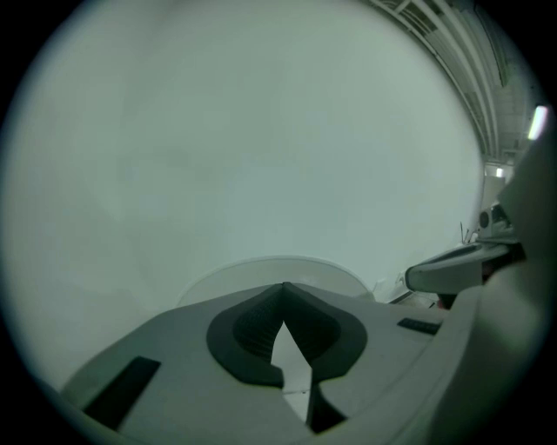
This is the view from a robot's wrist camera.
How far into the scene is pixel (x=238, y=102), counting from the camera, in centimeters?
29.1 centimetres
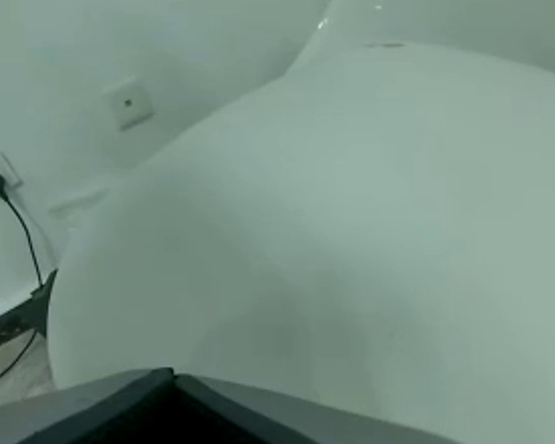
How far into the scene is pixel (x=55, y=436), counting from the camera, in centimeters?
4.9 centimetres
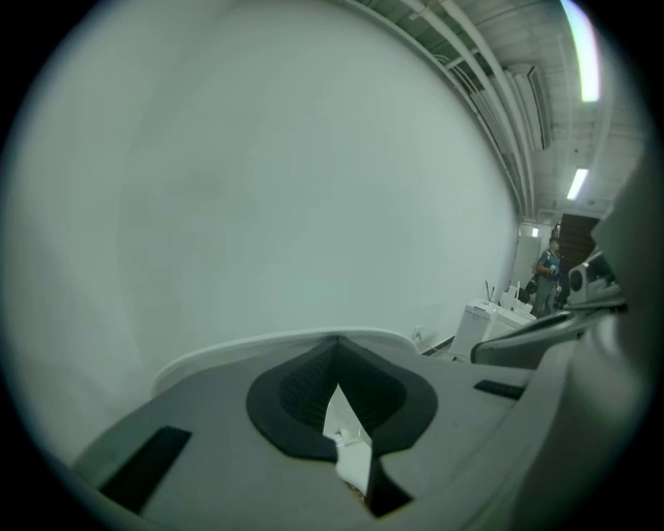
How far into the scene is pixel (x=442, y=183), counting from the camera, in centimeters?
72.9 centimetres
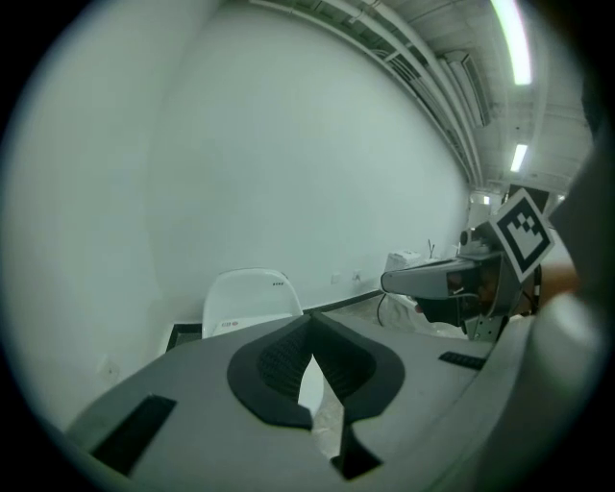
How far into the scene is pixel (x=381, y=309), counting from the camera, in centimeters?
108.2 centimetres
